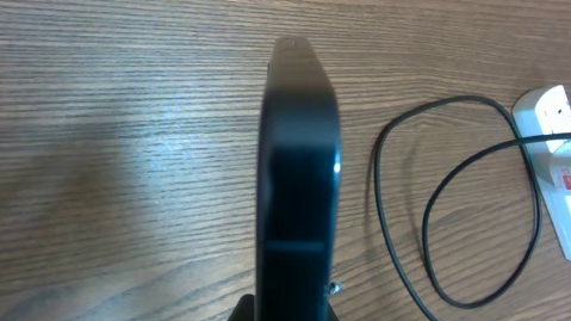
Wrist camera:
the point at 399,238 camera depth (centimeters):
33.5
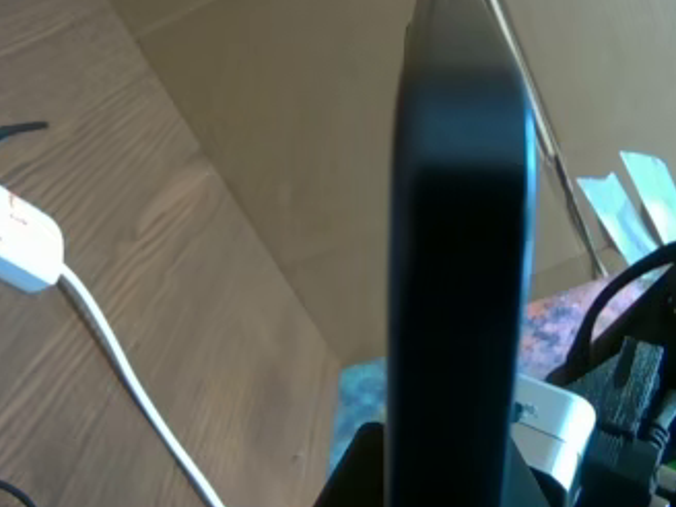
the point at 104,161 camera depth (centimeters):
72.3
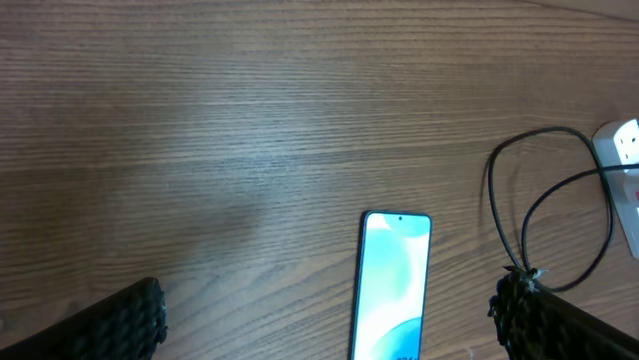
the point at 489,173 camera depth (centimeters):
35.5
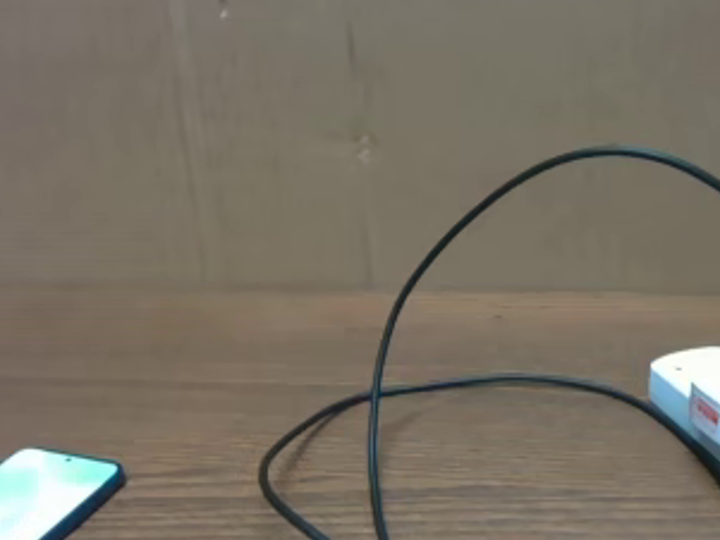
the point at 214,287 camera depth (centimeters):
69.4
